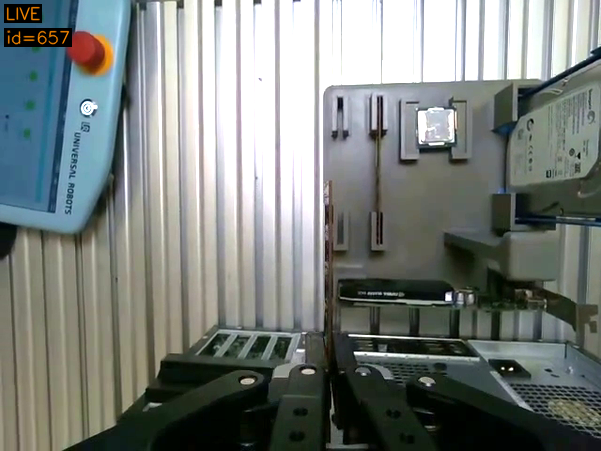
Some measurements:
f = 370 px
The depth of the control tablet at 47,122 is 35.8 cm.
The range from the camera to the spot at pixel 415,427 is 7.9 cm.
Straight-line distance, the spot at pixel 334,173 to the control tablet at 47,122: 28.5 cm.
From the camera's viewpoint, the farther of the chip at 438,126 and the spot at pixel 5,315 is the spot at pixel 5,315.
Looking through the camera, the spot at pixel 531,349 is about 35.4 cm away.
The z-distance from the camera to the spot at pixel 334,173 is 36.3 cm.
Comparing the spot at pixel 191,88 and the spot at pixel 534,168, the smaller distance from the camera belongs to the spot at pixel 534,168.
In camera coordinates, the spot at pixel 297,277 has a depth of 37.8 cm.
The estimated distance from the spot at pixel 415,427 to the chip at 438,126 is 31.0 cm.
